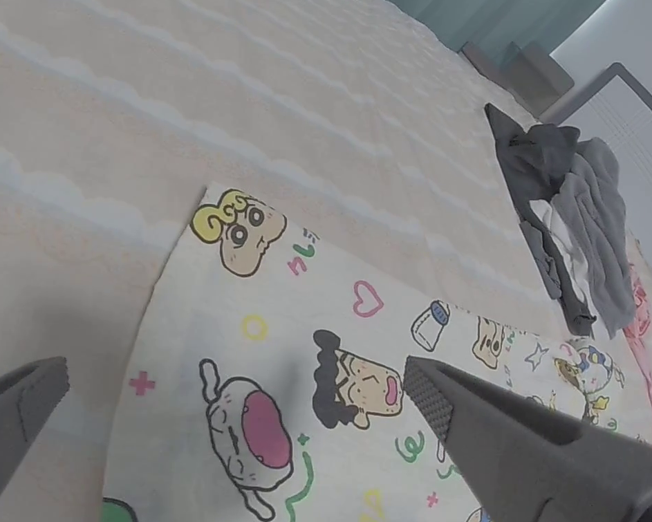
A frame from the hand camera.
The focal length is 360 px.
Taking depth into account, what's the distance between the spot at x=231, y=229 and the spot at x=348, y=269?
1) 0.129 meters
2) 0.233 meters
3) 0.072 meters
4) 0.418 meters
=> 3) 0.072 meters
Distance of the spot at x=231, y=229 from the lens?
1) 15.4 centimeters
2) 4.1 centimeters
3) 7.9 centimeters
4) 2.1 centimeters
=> 1) 15.4 centimeters
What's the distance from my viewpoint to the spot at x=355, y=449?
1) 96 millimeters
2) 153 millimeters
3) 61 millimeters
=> 2) 153 millimeters
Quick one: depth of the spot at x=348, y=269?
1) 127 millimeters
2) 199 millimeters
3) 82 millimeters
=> 2) 199 millimeters
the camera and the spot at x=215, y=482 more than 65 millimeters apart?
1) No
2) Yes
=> 2) Yes
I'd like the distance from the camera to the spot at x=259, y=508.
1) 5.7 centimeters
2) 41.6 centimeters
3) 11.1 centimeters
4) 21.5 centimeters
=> 3) 11.1 centimeters
